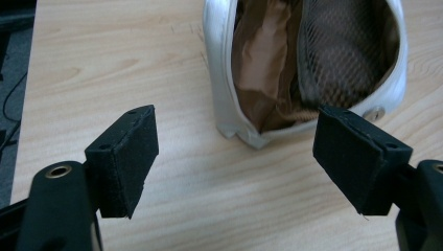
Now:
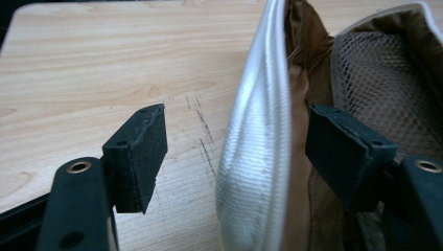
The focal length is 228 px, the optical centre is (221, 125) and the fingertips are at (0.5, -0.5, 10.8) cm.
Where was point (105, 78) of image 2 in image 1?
[124, 10]
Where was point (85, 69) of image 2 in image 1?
[108, 3]
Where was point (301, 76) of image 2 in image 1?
[285, 11]
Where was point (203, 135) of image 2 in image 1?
[203, 49]
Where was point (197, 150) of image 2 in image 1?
[198, 58]
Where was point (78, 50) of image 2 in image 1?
out of view
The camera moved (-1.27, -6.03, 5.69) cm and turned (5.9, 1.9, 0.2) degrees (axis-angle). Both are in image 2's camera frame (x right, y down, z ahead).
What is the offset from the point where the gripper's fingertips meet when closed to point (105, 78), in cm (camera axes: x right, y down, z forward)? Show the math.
Same point in image 1: (124, 10)
Lens distortion: small
Without the rotation = (124, 10) rotated by (-5.9, -1.9, -0.2) degrees = (119, 37)
Shift in y = 37 - 78 = -41 px
Pixels from centre = 37 - 125 = -88 px
Depth = (focal length * move down - pixels from centre * move ahead) / shift = (228 * (-6.03) - (-88) * 5.69) / (-41) = (-1374.84 - (-500.72)) / (-41) = -874.12 / (-41) = 21.3 cm
Right of the camera ≈ -11.1 cm
Down from the camera ≈ -4.4 cm
Offset = (right, down, depth) - fingertips = (-11.1, -4.4, 21.3) - (0.5, -0.5, 10.8) = (-11.6, -3.9, 10.5) cm
Would the fingertips close on that exact spot? no
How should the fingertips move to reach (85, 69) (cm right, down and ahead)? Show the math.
Same point in image 1: (108, 3)
Lens distortion: small
Without the rotation = (108, 3) rotated by (-5.9, -1.9, -0.2) degrees = (104, 30)
Shift in y = 30 - 69 = -39 px
Pixels from centre = 30 - 125 = -95 px
Depth = (focal length * move down - pixels from centre * move ahead) / shift = (228 * (-6.03) - (-95) * 5.69) / (-39) = (-1374.84 - (-540.55)) / (-39) = -834.29 / (-39) = 21.4 cm
Right of the camera ≈ -13.0 cm
Down from the camera ≈ -5.3 cm
Offset = (right, down, depth) - fingertips = (-13.0, -5.3, 21.4) - (0.5, -0.5, 10.8) = (-13.5, -4.8, 10.6) cm
Would the fingertips close on that exact spot? no
